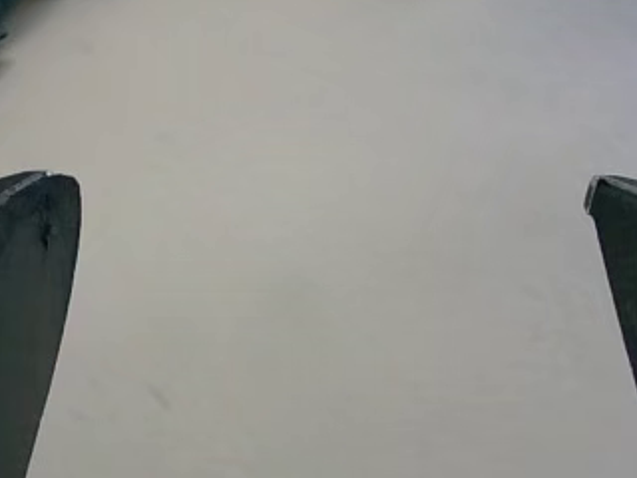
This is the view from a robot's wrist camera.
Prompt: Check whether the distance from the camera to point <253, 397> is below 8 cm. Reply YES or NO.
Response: NO

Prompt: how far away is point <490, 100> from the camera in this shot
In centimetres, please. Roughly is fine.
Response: roughly 23 cm

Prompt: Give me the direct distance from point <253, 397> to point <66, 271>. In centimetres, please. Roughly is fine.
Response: roughly 7 cm

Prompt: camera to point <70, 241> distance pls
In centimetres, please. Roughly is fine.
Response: roughly 10 cm

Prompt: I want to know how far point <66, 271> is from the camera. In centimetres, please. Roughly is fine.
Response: roughly 10 cm

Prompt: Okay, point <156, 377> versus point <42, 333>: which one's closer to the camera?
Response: point <42, 333>

